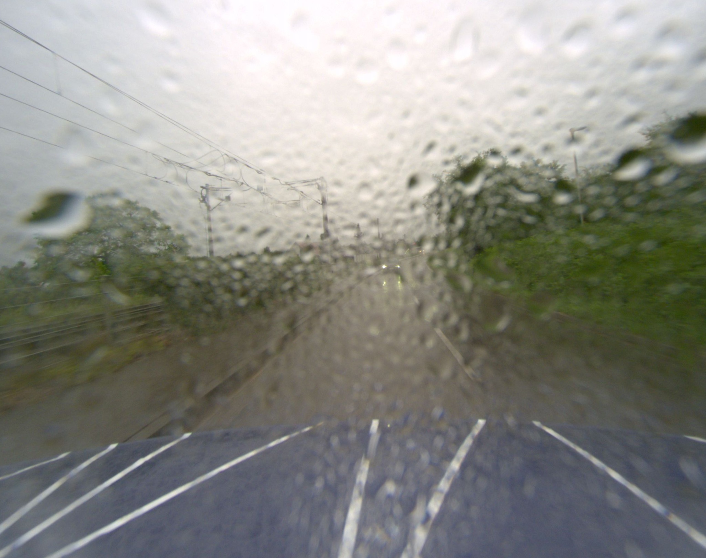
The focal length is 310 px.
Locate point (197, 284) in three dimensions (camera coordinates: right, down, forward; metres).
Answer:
(-3.19, 0.09, 6.80)

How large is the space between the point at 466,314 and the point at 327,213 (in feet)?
47.0

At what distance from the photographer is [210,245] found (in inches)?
880

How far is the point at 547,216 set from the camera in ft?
69.5

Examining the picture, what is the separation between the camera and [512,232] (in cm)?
2972

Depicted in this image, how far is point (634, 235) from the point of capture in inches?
324

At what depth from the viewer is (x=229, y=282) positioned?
26.0 ft

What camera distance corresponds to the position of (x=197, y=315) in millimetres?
7050

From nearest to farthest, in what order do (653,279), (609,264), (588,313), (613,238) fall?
(653,279) < (588,313) < (609,264) < (613,238)

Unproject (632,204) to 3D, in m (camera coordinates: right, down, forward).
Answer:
(13.70, -3.62, 14.14)

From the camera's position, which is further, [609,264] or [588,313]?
[609,264]

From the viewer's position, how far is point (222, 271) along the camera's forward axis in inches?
315

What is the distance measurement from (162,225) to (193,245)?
16.2ft

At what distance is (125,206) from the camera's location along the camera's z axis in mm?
32530

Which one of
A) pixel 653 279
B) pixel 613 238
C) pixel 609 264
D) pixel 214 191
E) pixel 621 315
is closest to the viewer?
pixel 653 279

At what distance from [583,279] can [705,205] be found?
8598mm

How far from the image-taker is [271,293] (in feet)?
35.5

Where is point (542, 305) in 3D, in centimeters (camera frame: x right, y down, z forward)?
(517, 72, 820)

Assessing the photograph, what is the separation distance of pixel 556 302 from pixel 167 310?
9.86 metres

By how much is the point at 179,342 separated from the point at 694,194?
1798cm

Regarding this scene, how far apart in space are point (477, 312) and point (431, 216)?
19222mm

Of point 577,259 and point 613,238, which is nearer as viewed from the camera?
point 577,259

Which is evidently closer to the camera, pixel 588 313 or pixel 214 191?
pixel 588 313
